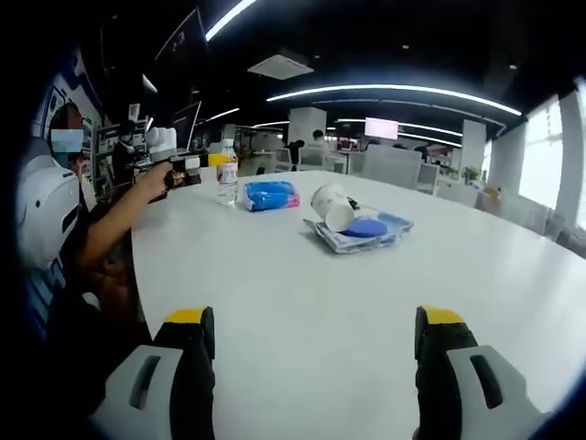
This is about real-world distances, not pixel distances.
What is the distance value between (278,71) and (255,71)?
51.9 cm

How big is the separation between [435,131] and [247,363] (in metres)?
6.374

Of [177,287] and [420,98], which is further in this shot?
[420,98]

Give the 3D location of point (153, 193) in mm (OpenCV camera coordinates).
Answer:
(-336, -63, 310)

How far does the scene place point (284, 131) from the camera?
5.332 m

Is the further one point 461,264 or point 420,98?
point 420,98

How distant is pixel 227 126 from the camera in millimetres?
4947

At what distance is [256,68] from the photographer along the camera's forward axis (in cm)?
293.3

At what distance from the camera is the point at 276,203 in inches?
18.85

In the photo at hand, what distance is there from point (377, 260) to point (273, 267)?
16.0cm

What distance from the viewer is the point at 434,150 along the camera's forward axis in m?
4.636

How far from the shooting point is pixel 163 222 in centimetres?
36.4

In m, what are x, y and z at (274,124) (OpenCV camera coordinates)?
(-1.095, -2.991, 5.237)

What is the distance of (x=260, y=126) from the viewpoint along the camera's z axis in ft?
17.066

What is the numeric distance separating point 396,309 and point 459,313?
0.092 m

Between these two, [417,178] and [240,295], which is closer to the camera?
[240,295]

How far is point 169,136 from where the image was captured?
0.301 m

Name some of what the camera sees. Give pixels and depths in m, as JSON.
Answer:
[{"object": "cup", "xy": [332, 205], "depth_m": 0.326}, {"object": "bottle", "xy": [227, 182], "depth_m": 0.473}]
